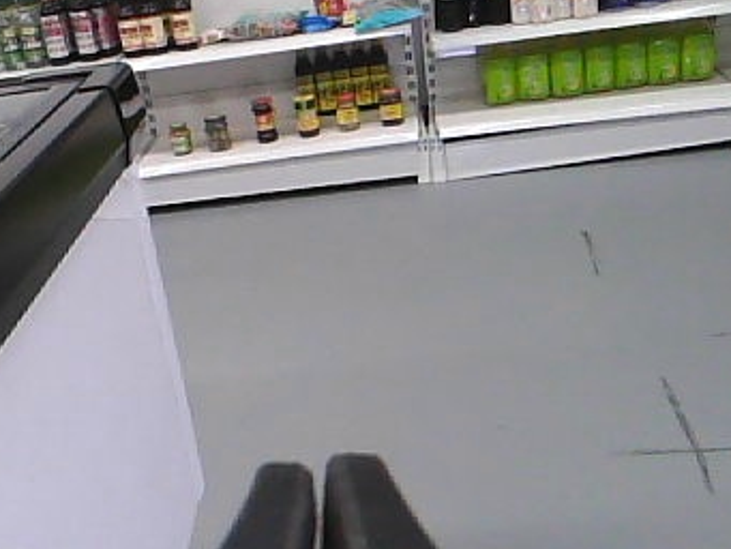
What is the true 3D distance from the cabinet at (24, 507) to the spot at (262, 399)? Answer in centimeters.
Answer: About 140 cm.
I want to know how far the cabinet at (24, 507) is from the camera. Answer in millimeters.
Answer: The cabinet at (24, 507) sits about 703 mm away.
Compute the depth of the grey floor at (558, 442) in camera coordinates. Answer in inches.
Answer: Approximately 73 in.
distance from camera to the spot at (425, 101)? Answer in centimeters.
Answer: Somewhere near 354 cm.
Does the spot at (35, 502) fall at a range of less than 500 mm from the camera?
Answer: No.
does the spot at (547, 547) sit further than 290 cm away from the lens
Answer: No.
